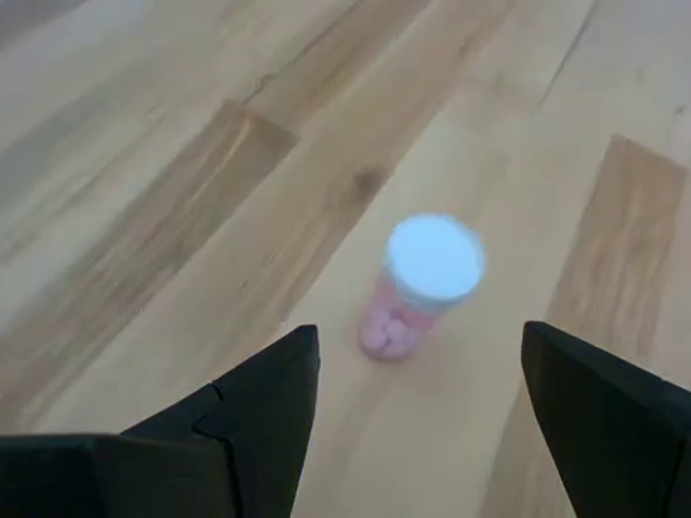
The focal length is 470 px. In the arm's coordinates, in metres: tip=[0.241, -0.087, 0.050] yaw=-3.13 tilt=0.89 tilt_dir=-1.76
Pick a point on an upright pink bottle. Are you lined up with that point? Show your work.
Upright pink bottle: pixel (415, 288)
Spot straight below the gripper: (366, 404)
Error right in the picture ~ 0.000 m
Error up in the picture ~ 0.016 m
Picture right, in the arm's axes = (cos(yaw), sin(yaw)) = (cos(-3.13), sin(-3.13)) = (-1.000, -0.012)
Picture up, in the arm's axes = (-sin(yaw), cos(yaw)) = (0.012, -1.000)
Move = error right * picture right + error up * picture up = 0.000 * (-1.000, -0.012) + 0.016 * (0.012, -1.000) = (0.000, -0.016) m
Goal = tip + move = (0.241, -0.087) + (0.000, -0.016) = (0.241, -0.103) m
Length of the move = sqrt(0.000**2 + (-0.016)**2) = 0.016 m
Lined up (within 0.02 m)? 0.016 < 0.02, so yes
